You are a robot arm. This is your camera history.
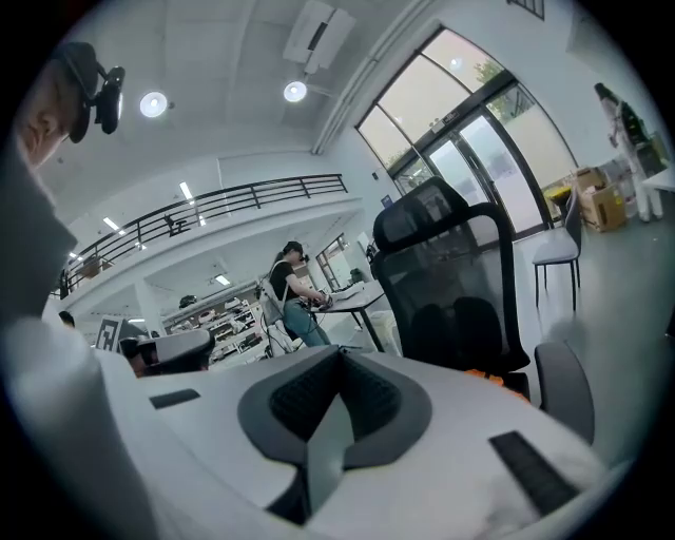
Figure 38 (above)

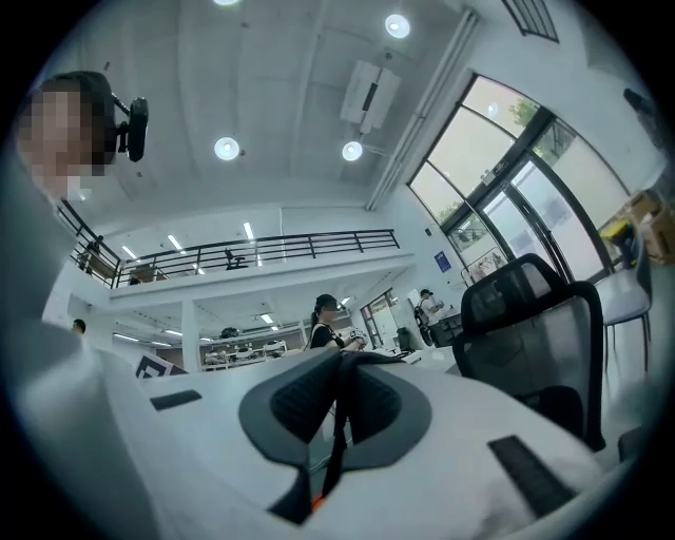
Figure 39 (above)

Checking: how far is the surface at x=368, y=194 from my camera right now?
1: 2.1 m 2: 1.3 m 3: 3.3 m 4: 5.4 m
4: 5.4 m
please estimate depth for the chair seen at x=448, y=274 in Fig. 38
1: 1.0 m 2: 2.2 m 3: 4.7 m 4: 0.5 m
4: 0.5 m
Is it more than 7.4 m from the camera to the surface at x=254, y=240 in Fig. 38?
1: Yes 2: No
2: No
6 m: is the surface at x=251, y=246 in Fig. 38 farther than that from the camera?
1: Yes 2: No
2: No
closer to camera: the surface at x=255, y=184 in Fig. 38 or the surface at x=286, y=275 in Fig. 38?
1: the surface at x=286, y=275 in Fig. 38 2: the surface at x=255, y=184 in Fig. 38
1: the surface at x=286, y=275 in Fig. 38
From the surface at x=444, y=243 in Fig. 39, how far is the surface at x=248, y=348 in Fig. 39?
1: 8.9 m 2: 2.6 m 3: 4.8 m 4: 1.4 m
3: 4.8 m
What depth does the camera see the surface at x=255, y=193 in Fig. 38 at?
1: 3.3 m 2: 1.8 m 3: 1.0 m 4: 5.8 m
1: 3.3 m
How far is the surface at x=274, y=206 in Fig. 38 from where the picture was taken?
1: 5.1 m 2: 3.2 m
2: 3.2 m
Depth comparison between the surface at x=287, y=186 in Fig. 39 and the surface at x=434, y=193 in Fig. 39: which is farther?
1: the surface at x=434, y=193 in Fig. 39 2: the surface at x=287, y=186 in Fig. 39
2: the surface at x=287, y=186 in Fig. 39
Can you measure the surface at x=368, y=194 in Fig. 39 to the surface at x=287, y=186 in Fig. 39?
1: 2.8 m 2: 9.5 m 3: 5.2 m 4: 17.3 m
1: 2.8 m
